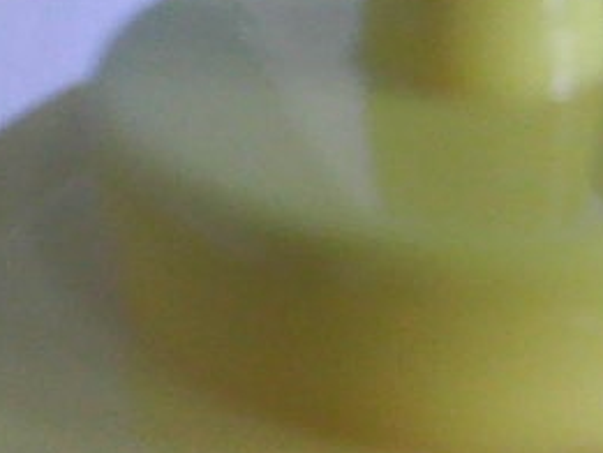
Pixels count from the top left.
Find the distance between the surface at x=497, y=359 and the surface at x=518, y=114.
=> about 0.6 inches
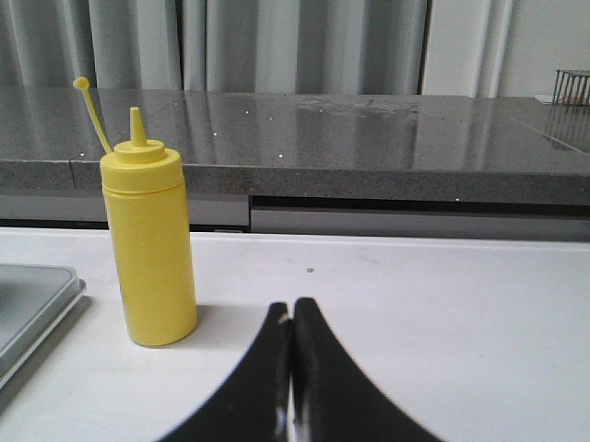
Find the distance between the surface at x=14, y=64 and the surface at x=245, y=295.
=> about 41.8 inches
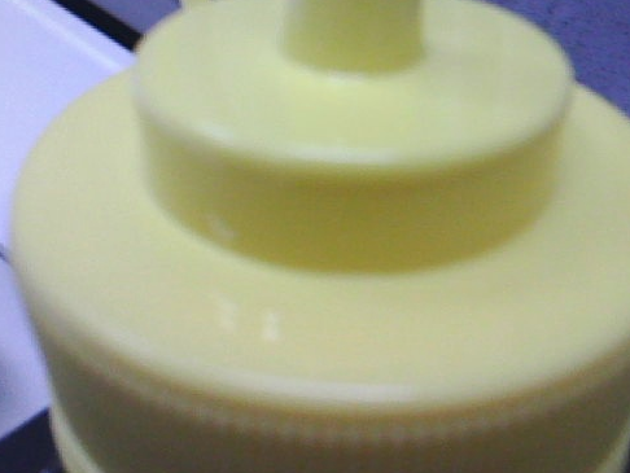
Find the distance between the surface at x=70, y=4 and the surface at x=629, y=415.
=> about 16.8 inches
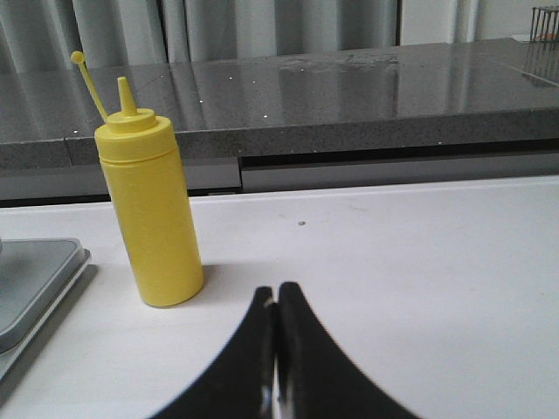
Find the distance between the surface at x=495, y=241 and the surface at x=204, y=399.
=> about 17.8 inches
